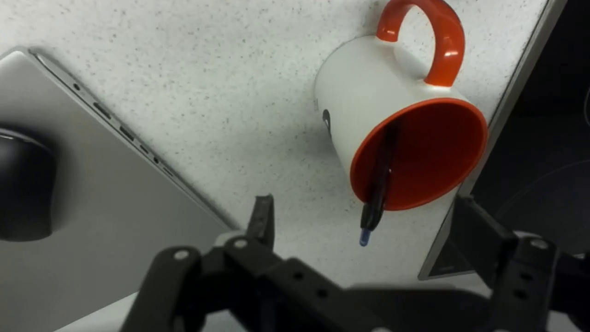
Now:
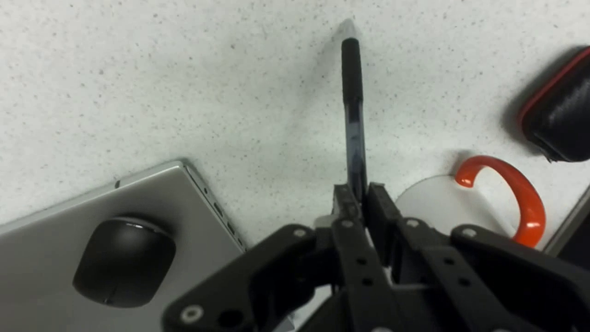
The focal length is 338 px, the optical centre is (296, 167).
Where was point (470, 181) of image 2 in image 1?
[394, 33]
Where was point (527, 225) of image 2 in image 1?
[444, 55]
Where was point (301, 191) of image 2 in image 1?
[199, 77]
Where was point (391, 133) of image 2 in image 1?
out of view
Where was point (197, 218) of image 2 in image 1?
[75, 122]
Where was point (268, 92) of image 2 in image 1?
out of view
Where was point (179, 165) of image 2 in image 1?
[21, 51]
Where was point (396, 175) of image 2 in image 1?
[307, 42]
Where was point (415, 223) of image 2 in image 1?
on the gripper
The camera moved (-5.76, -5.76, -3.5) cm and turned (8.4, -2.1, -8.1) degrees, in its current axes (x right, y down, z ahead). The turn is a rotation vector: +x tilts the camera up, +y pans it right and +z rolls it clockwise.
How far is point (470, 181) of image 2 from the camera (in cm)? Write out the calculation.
In image 1: (394, 33)
Lens distortion: small
Without the rotation = (394, 33) rotated by (-8.4, 2.1, 8.1) degrees = (417, 101)
Shift in y = 101 - 181 = -80 px
Pixels from centre = 101 - 167 = -66 px
Depth = (focal length * move down - pixels from centre * move ahead) / shift = (338 * (-5.76) - (-66) * (-3.5)) / (-80) = (-1946.88 - 231) / (-80) = -2177.88 / (-80) = 27.2 cm
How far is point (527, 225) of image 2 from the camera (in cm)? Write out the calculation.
In image 1: (444, 55)
Lens distortion: small
Without the rotation = (444, 55) rotated by (-8.4, 2.1, 8.1) degrees = (465, 128)
Shift in y = 128 - 225 = -97 px
Pixels from centre = 128 - 167 = -39 px
Depth = (focal length * move down - pixels from centre * move ahead) / shift = (338 * (-5.76) - (-39) * (-3.5)) / (-97) = (-1946.88 - 136.5) / (-97) = -2083.38 / (-97) = 21.5 cm
